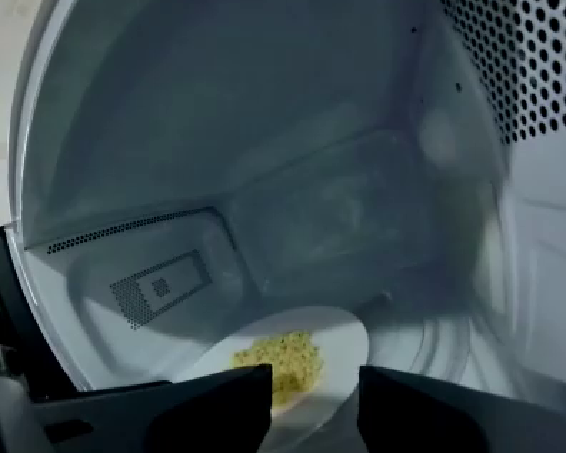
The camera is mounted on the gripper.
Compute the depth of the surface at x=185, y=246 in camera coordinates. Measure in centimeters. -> About 29.9 cm
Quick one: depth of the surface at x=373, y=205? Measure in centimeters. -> About 26.5 cm
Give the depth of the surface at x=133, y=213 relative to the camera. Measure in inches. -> About 8.5 in
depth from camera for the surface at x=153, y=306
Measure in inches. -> About 9.2 in
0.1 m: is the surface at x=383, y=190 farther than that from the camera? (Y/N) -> Y
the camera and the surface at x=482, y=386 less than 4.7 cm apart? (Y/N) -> N
